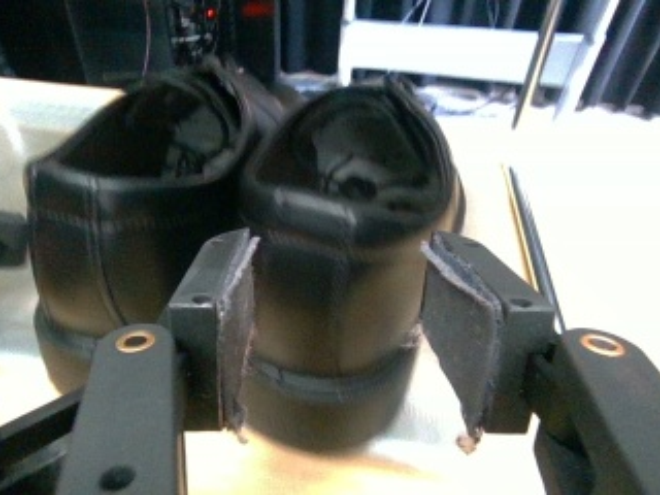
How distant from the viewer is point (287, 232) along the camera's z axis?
13.7 centimetres

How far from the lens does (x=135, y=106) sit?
199mm

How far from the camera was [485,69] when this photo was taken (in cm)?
164.9

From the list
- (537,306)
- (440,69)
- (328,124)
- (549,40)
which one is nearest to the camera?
(537,306)

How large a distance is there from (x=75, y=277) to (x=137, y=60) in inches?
59.48

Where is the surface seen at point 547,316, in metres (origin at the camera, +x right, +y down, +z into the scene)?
(0.035, 0.011, 0.074)

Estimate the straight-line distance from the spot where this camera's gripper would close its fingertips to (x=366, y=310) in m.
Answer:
0.040

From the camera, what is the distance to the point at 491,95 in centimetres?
200.7

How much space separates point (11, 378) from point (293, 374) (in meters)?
0.138

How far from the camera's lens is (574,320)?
0.245 metres

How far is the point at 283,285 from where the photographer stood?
0.140 metres

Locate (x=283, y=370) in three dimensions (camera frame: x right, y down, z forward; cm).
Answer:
(-1.7, 4.4, 16.1)

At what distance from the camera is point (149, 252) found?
0.483 ft

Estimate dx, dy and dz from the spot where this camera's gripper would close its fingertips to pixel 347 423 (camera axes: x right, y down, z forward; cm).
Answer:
(0.7, 5.7, 5.5)

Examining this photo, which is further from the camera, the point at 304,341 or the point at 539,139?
the point at 539,139

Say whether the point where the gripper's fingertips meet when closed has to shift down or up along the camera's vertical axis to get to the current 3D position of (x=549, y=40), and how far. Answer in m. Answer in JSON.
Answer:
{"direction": "up", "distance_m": 0.148}

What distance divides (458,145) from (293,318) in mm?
280

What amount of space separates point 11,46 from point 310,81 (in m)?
1.133

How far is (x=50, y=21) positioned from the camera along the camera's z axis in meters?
1.218

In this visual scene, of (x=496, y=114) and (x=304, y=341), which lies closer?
(x=304, y=341)

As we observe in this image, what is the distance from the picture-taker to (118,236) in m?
0.140

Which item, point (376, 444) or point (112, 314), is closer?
point (112, 314)

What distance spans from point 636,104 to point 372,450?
89.76 inches

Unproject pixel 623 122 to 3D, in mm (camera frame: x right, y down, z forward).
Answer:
(1181, -503, 1899)

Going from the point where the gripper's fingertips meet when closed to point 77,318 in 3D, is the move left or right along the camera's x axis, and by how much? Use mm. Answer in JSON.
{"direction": "left", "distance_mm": 92}

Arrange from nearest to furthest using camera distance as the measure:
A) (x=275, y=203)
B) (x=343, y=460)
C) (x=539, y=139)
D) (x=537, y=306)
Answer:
(x=537, y=306), (x=275, y=203), (x=343, y=460), (x=539, y=139)

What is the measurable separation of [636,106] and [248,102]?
2259 millimetres
